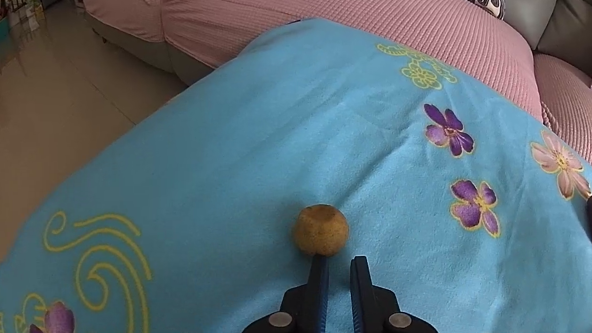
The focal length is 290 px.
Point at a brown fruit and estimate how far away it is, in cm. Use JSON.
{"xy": [321, 230], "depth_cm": 12.1}
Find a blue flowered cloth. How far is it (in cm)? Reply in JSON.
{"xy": [167, 241], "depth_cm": 11.3}
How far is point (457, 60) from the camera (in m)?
0.326
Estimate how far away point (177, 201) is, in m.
0.126
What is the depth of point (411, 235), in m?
0.146
